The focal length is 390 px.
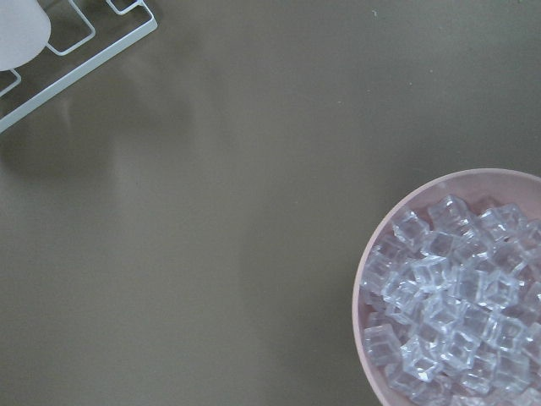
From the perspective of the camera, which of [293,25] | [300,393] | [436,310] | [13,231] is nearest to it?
[436,310]

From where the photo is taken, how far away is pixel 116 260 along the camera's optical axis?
0.365 meters

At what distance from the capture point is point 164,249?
36.6 cm

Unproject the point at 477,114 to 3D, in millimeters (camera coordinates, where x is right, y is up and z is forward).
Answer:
(203, 89, 387)

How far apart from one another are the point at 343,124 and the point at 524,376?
0.256 meters

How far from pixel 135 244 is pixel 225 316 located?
0.352 feet

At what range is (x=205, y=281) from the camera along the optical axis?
0.362 metres

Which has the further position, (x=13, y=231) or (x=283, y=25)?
(x=283, y=25)

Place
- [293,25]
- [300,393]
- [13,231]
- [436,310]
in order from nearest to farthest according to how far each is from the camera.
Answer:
[436,310] → [300,393] → [13,231] → [293,25]

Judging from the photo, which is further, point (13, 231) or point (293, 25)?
point (293, 25)

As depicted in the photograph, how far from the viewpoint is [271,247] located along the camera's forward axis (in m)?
0.367

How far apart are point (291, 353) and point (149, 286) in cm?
14.3

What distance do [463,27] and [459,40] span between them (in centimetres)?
1.5

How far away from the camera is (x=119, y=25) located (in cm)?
40.0

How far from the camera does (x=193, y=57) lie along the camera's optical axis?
0.397 metres

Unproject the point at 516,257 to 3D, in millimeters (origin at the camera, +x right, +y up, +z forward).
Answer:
(191, -41, 305)

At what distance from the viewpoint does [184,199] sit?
1.227 feet

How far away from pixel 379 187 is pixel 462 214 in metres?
0.086

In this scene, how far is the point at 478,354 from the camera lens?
292 mm

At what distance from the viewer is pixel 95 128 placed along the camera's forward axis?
0.386 metres

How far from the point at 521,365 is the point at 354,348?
12.8 cm

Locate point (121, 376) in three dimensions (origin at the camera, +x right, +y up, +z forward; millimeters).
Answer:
(-133, -152, 348)
